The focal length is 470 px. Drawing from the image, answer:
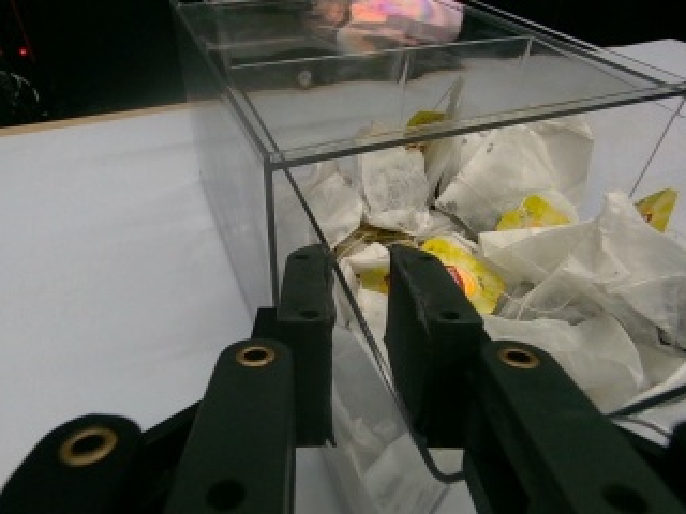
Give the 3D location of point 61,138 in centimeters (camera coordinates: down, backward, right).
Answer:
(-9.5, -35.5, -22.5)

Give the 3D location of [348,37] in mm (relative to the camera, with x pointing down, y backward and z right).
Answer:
(-137, -289, 3)

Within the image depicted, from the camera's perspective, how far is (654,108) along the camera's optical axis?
0.576 ft

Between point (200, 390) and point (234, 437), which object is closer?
point (234, 437)

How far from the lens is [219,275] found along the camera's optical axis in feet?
0.815

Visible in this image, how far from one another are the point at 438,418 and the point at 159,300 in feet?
0.618

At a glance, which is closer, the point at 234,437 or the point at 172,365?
the point at 234,437

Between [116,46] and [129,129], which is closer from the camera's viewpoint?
[129,129]

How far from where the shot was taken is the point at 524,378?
6.7 centimetres

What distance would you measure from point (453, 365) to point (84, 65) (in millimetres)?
1941

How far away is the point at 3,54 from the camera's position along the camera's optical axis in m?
1.468

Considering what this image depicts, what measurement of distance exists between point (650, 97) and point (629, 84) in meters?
0.024

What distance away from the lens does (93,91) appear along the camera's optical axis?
1668 mm

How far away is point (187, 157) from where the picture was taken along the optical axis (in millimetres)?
340

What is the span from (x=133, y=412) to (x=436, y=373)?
0.509 feet

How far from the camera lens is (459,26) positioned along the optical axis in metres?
0.269

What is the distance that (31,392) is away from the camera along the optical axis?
189mm
